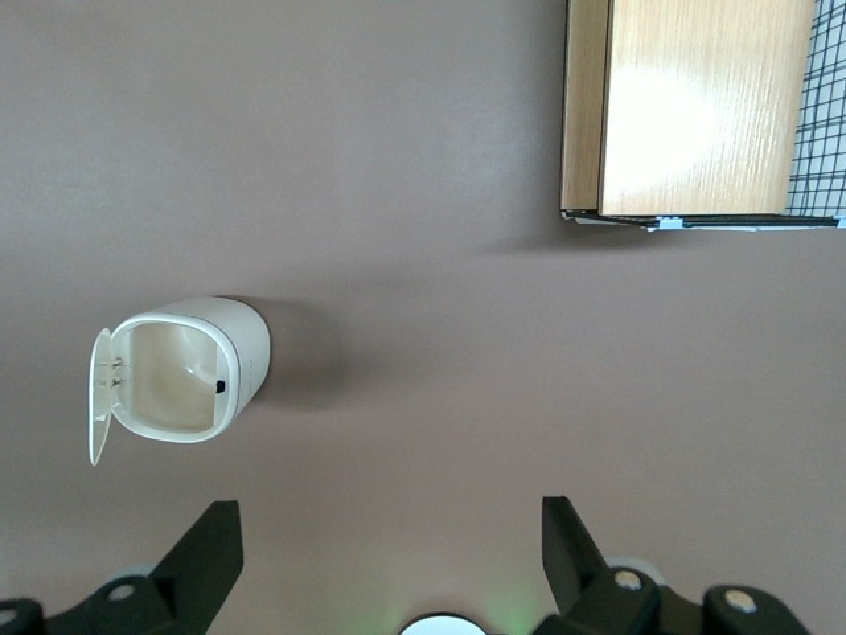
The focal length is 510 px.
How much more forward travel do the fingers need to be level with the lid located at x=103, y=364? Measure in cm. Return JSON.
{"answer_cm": 32.3}

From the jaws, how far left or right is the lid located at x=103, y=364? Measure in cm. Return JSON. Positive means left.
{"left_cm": 30.1}

